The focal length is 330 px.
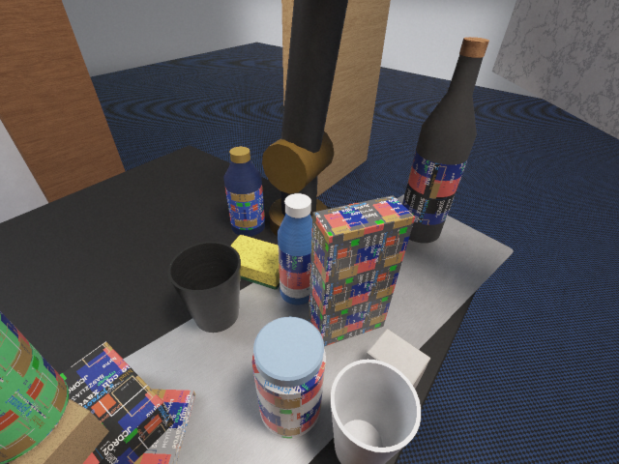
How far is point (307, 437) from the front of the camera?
0.338 meters

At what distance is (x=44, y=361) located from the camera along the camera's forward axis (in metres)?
0.244

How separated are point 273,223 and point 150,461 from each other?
35.3cm

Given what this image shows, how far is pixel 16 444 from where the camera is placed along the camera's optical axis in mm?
223

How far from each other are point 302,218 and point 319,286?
8.1cm

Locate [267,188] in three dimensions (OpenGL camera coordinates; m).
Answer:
(-0.088, 0.092, -0.697)

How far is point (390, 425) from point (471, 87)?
1.346ft

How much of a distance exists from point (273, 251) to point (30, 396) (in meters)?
0.316

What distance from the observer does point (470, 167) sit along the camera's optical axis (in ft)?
8.241

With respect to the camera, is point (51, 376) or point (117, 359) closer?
point (51, 376)

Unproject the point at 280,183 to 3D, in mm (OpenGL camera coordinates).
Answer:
(-45, 75, -510)

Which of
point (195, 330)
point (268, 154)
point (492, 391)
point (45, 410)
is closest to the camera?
point (45, 410)

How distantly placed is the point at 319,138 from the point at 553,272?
1755 millimetres

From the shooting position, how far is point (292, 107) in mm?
439

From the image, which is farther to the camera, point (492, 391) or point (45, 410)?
point (492, 391)

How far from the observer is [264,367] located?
0.266 metres

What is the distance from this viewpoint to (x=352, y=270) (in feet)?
1.114

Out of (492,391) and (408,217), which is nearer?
(408,217)

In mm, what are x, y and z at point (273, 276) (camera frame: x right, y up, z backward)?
(-51, -63, -466)

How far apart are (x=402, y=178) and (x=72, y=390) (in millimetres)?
2298

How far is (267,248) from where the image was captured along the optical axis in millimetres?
502

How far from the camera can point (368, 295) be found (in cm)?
38.0

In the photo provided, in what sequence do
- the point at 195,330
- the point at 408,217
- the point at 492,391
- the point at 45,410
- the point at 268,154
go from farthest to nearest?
the point at 492,391 → the point at 268,154 → the point at 195,330 → the point at 408,217 → the point at 45,410
